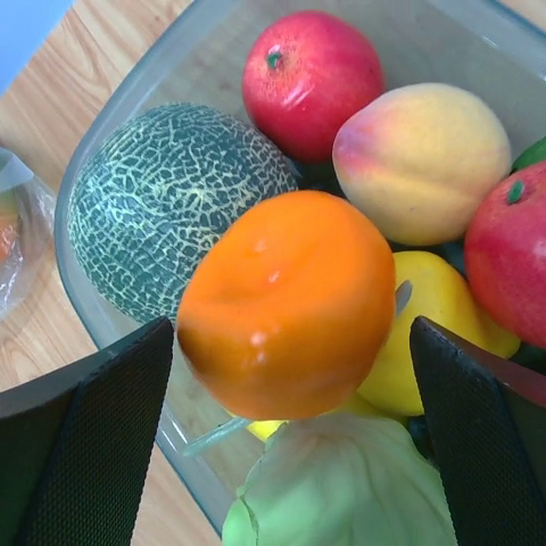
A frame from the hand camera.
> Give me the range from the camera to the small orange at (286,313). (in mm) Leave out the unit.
131
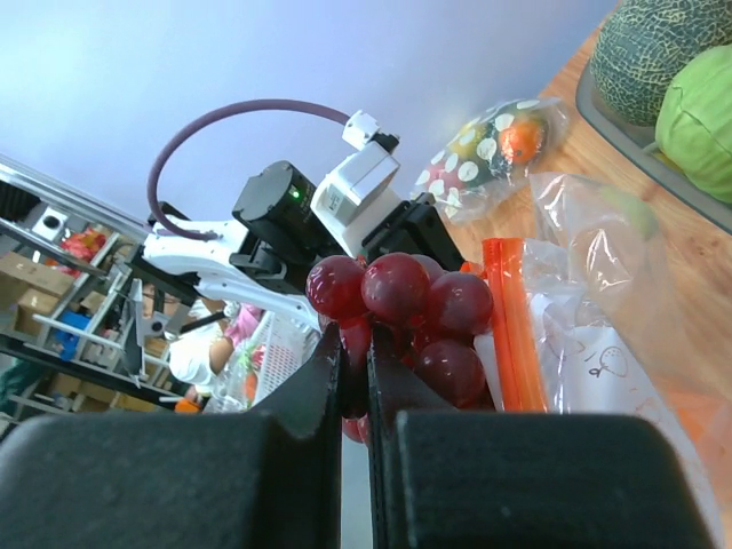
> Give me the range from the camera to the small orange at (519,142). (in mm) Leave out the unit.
575
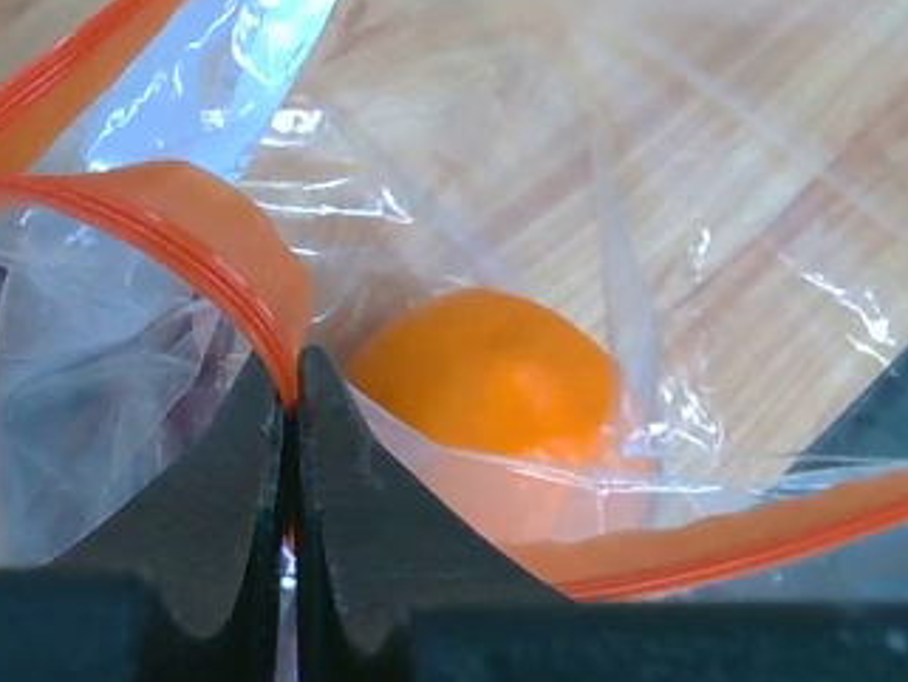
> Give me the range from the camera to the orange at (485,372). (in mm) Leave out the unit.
287
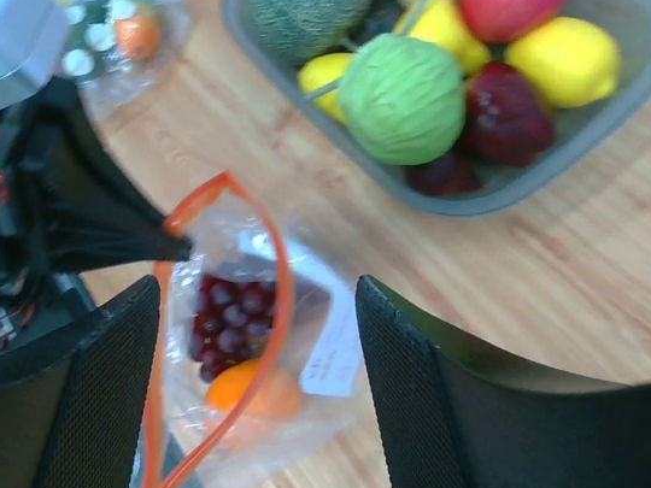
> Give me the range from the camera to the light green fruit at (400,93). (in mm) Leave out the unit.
312
